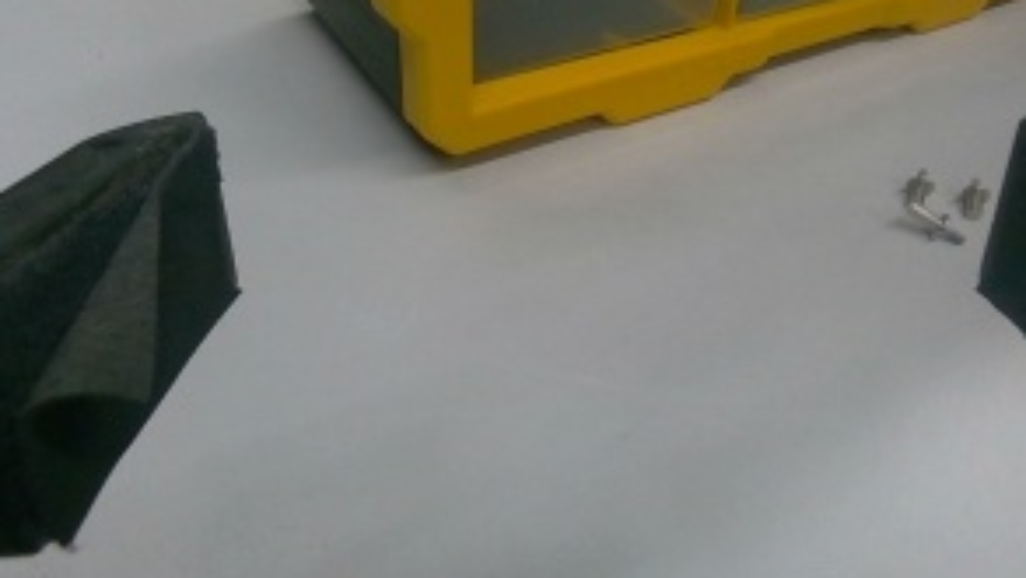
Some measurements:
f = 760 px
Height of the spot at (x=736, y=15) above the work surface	1.2 inches
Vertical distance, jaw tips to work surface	3.7 inches
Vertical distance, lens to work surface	6.1 inches
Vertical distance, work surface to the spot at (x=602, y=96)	0.6 inches
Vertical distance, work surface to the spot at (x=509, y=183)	0.0 inches
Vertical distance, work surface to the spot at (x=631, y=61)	1.0 inches
